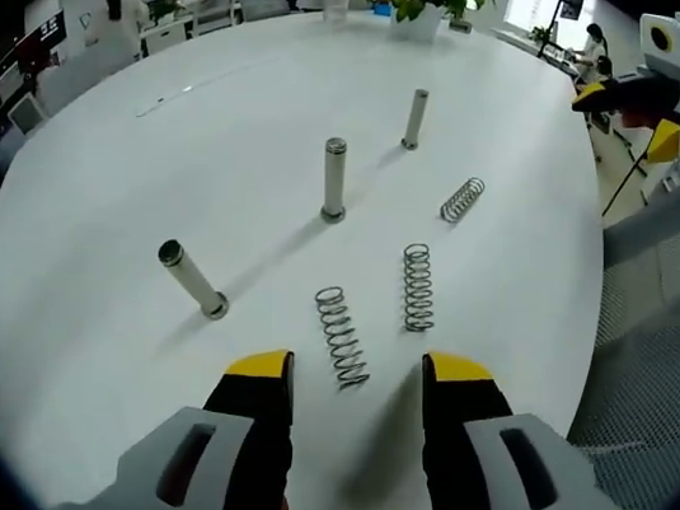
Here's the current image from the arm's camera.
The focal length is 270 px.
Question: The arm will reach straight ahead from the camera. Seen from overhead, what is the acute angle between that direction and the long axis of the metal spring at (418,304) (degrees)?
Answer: 4

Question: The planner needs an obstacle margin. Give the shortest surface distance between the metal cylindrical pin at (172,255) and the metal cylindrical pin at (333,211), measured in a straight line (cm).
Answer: 8.3

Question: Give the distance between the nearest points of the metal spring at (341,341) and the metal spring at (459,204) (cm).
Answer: 9.1

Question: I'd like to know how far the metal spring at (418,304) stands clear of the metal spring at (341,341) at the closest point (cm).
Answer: 2.7

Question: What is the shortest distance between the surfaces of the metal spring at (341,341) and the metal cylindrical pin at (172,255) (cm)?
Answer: 5.0

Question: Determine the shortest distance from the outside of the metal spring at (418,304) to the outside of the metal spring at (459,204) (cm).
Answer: 2.9

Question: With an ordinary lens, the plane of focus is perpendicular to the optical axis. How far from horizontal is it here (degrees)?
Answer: 32

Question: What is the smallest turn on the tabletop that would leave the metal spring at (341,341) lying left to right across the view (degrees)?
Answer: 75

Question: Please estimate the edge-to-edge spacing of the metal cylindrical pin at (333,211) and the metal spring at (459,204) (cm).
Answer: 6.7

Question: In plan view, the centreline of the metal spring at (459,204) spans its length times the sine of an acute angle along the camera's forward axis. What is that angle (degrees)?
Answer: 44

